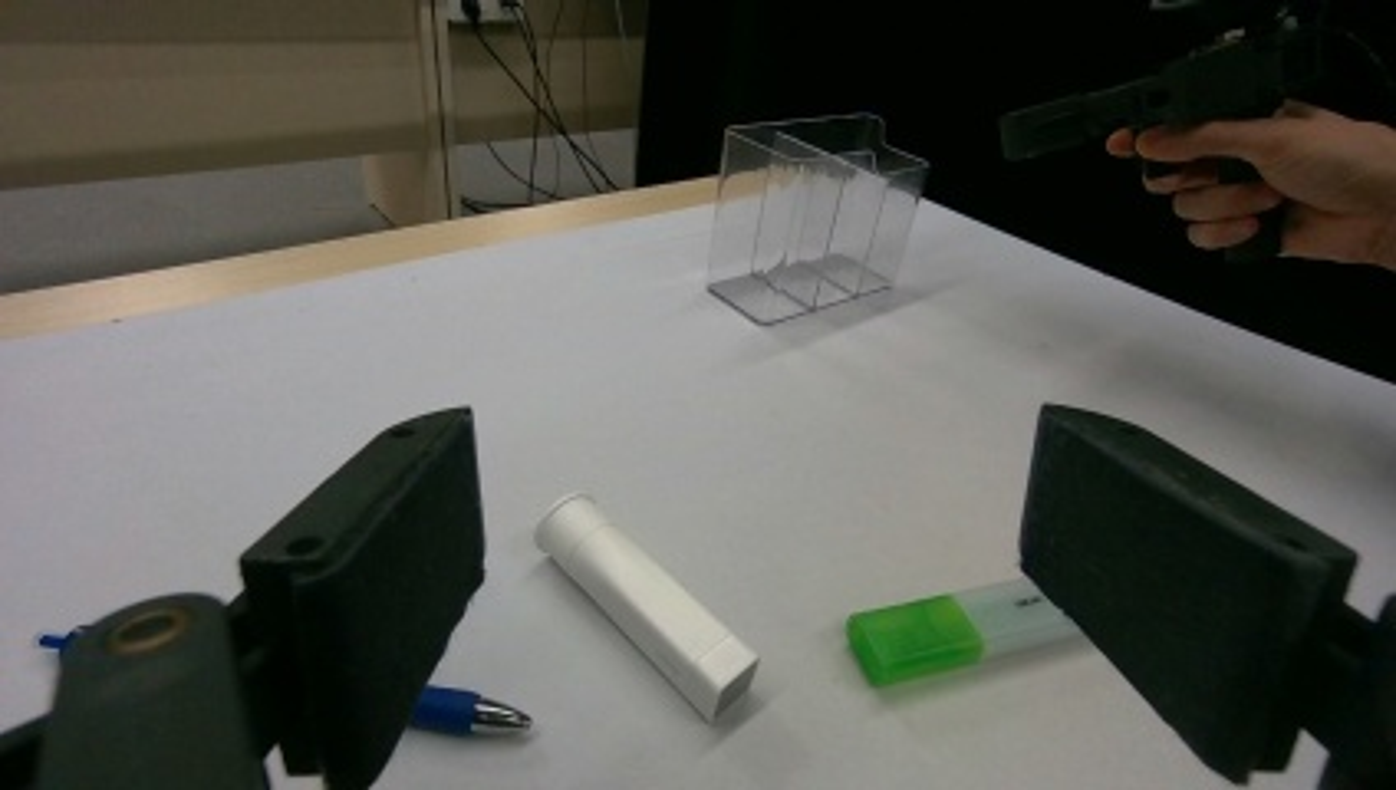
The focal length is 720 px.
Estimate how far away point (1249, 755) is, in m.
0.07
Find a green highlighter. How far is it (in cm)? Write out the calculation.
Position in the image: (923, 636)
Endpoints: (953, 594), (970, 664)
Size in pixels = √((970 − 953)² + (664 − 594)²) = 72 px
Physical size ≈ 2.4 cm
Depth = focal length × physical size / size in pixels = 720 × 2.4 / 72 = 24.0 cm
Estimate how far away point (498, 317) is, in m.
0.41
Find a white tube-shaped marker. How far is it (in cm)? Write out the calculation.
Position in the image: (670, 627)
Endpoints: (551, 508), (740, 697)
Size in pixels = √((740 − 551)² + (697 − 508)²) = 267 px
Physical size ≈ 9.0 cm
Depth = focal length × physical size / size in pixels = 720 × 9.0 / 267 = 24.3 cm
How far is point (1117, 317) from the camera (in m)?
0.49
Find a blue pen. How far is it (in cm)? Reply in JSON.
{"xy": [452, 712], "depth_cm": 20.4}
